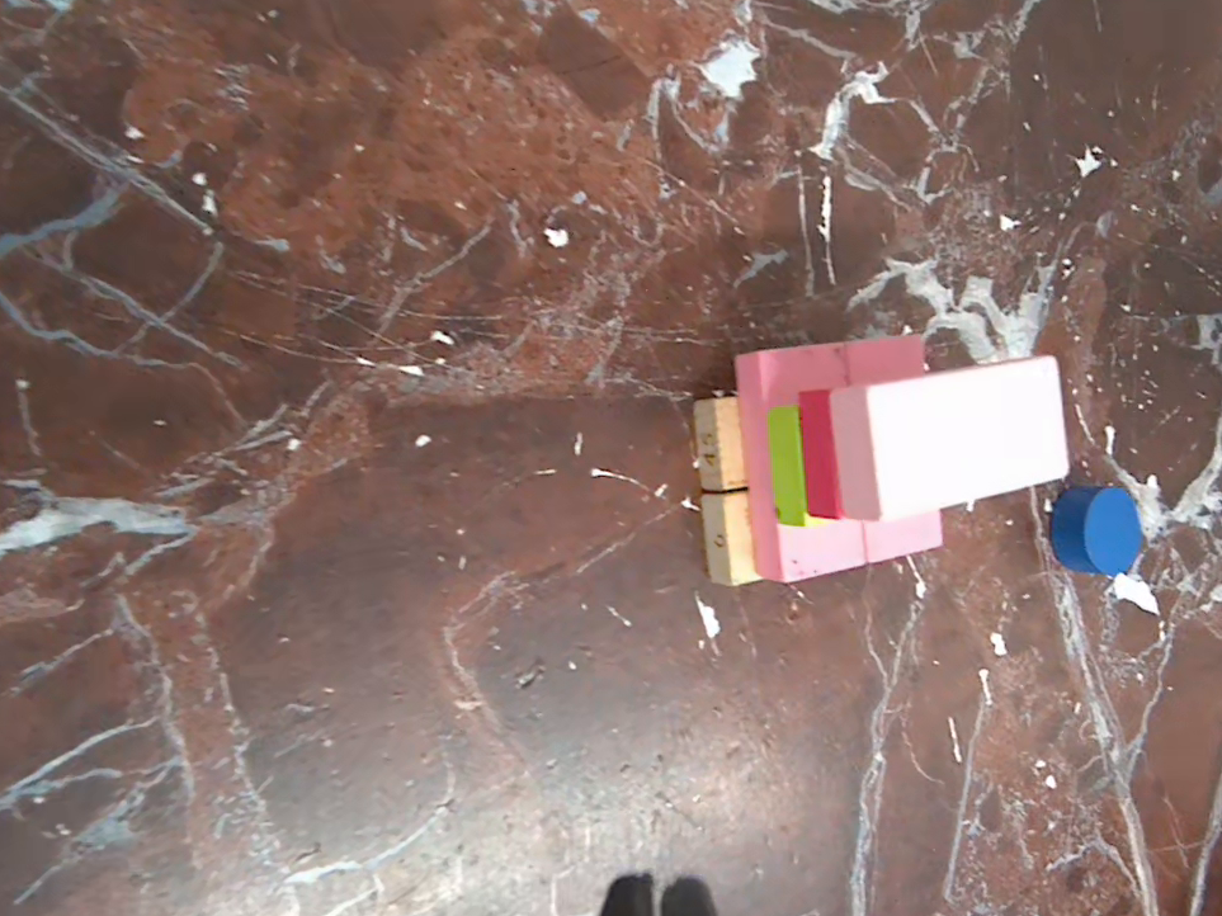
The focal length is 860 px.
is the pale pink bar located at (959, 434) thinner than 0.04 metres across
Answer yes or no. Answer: Yes
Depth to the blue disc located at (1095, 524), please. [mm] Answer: 308 millimetres
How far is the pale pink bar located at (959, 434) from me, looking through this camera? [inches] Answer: 8.0 inches
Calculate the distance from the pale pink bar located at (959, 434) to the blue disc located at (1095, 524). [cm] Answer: 13.8 centimetres
